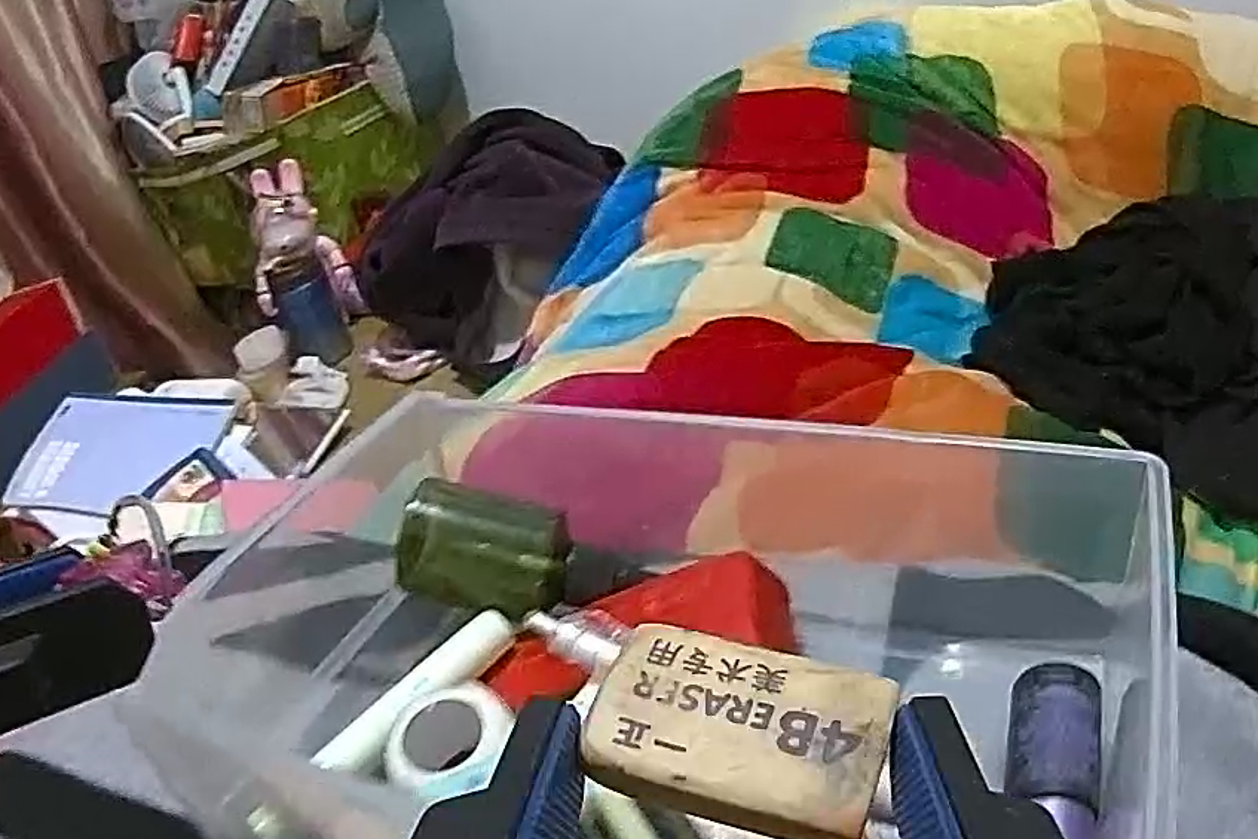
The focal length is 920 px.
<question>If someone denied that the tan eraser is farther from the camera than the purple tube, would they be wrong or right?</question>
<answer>right</answer>
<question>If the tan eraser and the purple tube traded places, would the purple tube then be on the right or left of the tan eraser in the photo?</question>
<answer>left</answer>
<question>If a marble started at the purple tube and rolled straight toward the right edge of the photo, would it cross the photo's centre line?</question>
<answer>no</answer>
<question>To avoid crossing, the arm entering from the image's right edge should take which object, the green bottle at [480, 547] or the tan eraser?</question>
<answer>the tan eraser</answer>
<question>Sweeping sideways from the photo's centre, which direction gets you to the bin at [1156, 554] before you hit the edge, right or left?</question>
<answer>right</answer>
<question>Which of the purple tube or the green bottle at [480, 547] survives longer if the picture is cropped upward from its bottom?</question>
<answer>the green bottle</answer>
